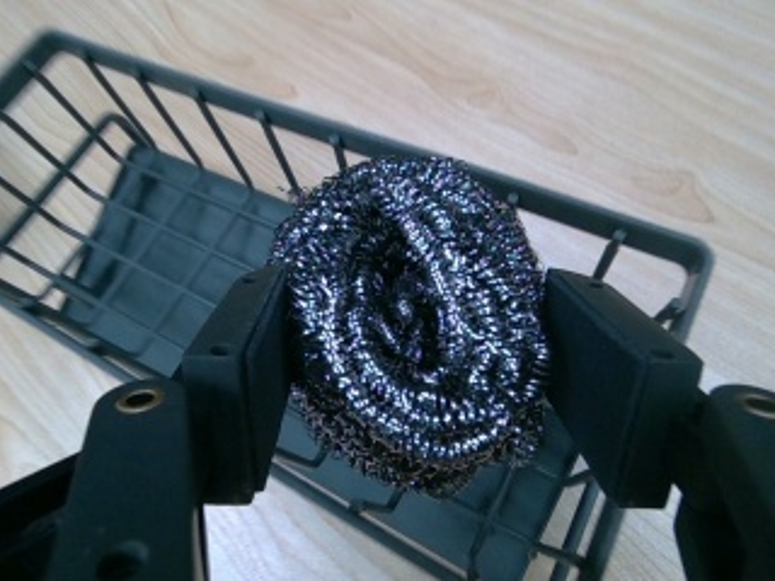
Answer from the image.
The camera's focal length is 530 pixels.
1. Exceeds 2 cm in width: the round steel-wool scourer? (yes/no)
yes
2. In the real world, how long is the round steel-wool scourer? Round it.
7 cm
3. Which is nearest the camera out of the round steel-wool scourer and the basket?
the round steel-wool scourer
